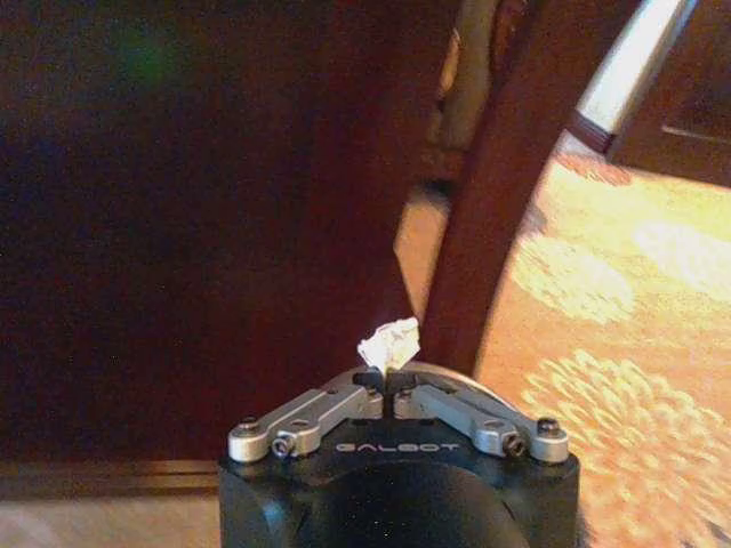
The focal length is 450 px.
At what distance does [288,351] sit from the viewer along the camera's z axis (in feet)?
2.131

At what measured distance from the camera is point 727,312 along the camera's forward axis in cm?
107.7

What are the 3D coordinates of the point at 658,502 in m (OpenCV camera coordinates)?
(0.433, 0.329, 0.639)

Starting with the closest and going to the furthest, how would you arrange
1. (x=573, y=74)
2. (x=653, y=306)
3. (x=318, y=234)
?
(x=573, y=74), (x=318, y=234), (x=653, y=306)

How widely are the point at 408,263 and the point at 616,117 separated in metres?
1.355

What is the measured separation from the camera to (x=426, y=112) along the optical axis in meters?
0.714

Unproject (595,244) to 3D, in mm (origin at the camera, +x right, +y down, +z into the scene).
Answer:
(650, -86, 1223)

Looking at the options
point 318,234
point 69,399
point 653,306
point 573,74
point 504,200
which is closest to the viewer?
point 573,74

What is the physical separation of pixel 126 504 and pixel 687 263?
142.4cm

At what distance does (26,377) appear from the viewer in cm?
54.1

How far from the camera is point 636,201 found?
5.026 feet

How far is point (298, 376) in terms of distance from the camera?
0.619m

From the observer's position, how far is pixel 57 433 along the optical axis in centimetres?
49.9

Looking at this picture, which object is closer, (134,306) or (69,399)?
(69,399)

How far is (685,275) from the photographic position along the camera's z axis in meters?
1.183

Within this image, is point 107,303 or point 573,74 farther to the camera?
point 107,303

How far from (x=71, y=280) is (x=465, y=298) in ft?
1.856

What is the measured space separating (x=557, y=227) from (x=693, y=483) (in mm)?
745

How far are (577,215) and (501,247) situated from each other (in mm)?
1069

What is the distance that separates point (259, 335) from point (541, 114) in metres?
0.477

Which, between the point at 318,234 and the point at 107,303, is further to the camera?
the point at 318,234

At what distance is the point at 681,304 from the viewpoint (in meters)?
1.067

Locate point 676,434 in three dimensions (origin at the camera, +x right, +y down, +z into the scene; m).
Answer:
(0.536, 0.268, 0.747)
